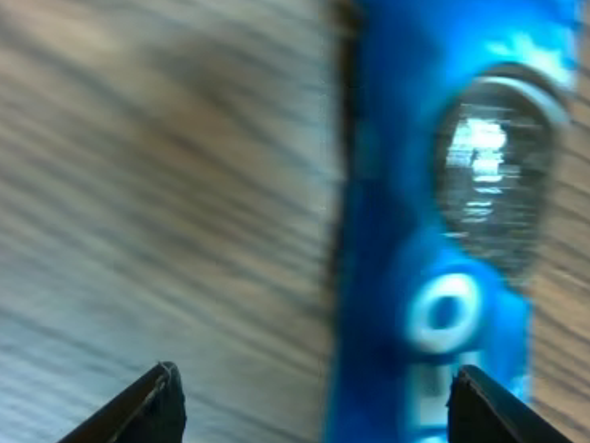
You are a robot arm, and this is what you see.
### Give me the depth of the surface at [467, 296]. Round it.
Around 11 centimeters

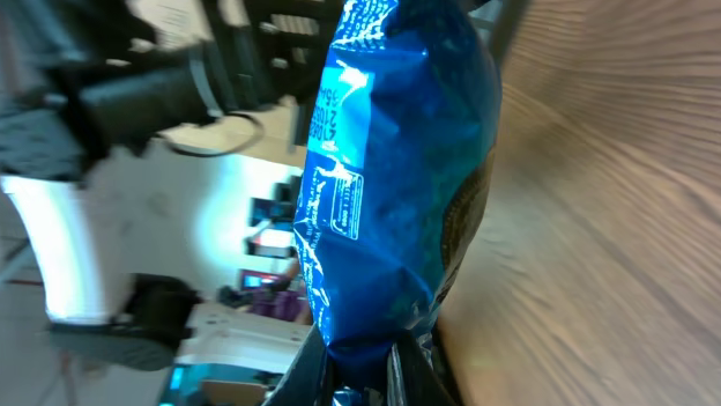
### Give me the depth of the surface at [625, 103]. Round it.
Around 32 centimeters

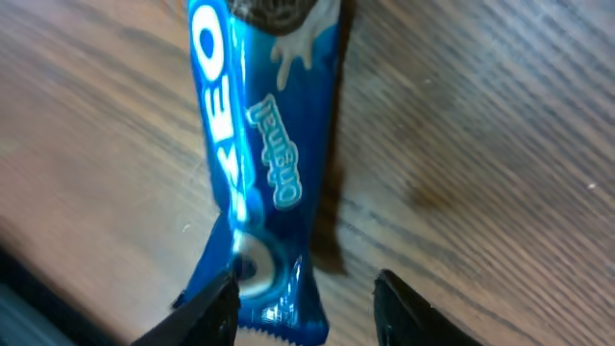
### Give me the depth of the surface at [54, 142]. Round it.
Around 17 centimeters

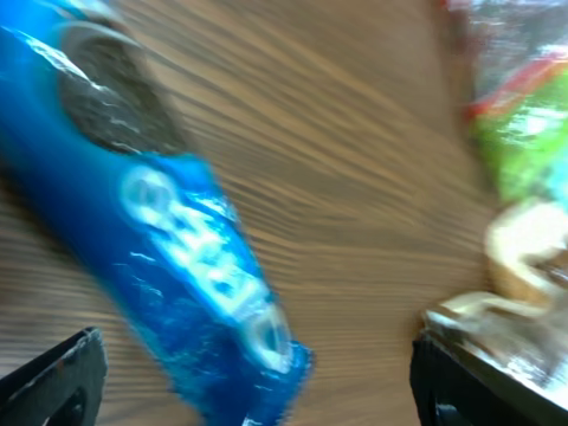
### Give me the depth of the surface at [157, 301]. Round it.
Around 11 centimeters

